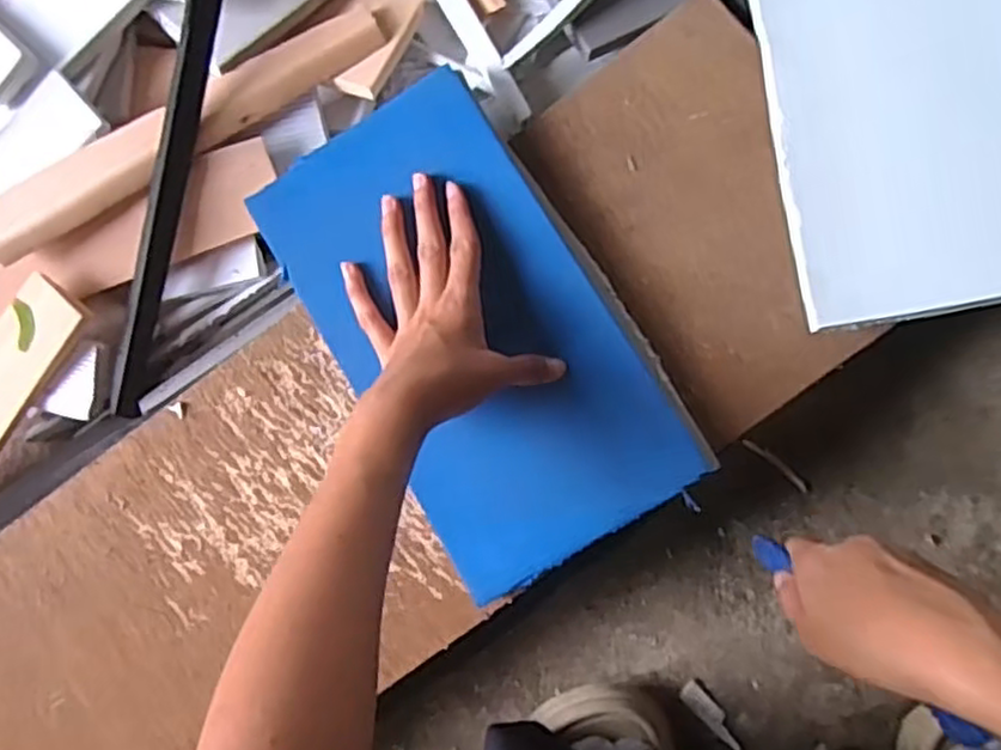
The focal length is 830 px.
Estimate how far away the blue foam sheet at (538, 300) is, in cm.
48.5
